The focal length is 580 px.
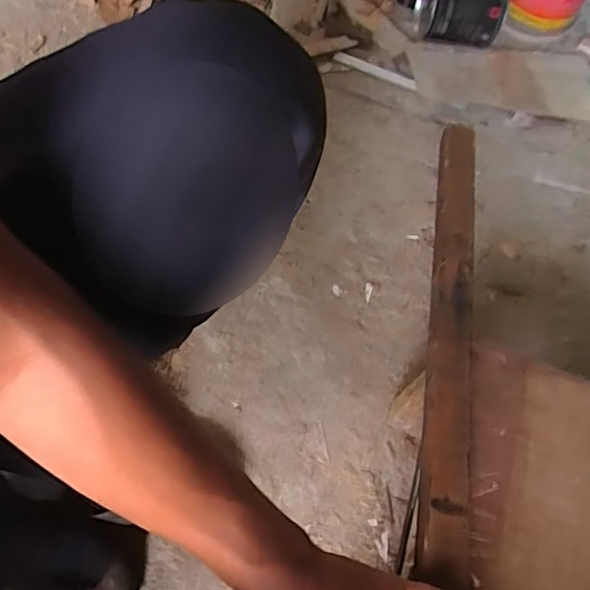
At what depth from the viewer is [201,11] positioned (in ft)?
0.94

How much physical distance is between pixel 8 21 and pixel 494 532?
104.7cm

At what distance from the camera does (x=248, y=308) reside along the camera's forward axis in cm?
71.8

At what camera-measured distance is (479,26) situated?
95.3cm

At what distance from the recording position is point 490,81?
0.98m

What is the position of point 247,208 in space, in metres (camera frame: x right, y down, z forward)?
(-0.027, -0.048, 0.321)

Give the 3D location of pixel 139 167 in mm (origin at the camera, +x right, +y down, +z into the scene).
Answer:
(-87, -72, 318)

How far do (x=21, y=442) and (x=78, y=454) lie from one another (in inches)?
1.11

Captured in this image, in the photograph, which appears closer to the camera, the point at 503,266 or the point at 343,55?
the point at 503,266

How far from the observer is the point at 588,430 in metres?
0.49

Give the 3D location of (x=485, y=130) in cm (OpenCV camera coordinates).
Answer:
(30.7, -26.6, 93.9)

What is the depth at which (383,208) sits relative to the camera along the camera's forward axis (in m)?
0.83

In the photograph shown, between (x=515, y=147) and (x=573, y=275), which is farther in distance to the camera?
(x=515, y=147)

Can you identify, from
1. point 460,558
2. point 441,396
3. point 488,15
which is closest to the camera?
point 460,558

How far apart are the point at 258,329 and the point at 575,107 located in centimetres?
71.9

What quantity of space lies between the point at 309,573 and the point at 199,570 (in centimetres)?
25.4

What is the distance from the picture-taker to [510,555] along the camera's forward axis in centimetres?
43.7

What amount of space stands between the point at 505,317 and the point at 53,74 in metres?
0.64

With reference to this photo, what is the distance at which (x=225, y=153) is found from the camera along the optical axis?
30.8 centimetres

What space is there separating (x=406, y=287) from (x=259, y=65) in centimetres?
52.7

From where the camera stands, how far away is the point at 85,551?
1.786 feet

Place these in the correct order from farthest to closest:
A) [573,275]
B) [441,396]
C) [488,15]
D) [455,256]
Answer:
1. [488,15]
2. [573,275]
3. [455,256]
4. [441,396]
